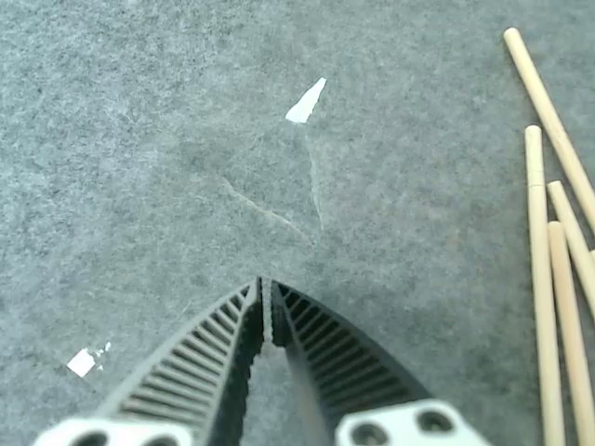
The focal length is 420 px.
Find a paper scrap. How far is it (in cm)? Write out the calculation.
Location: (307, 100)
Endpoints: (292, 122), (326, 84)
Apparent size = sqrt((326 - 292)**2 + (122 - 84)**2) = 51 px
Actual size ~ 2.3 cm
Distance from the camera = focal length * actual size / apparent size = 420 * 2.3 / 51 = 18.9 cm
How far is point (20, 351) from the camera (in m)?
0.152
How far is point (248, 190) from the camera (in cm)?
16.9
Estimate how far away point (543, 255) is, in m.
0.152
